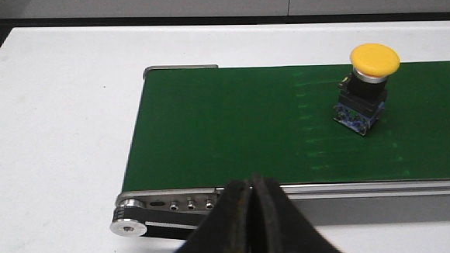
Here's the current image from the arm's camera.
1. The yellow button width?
38 millimetres
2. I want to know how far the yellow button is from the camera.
311 millimetres
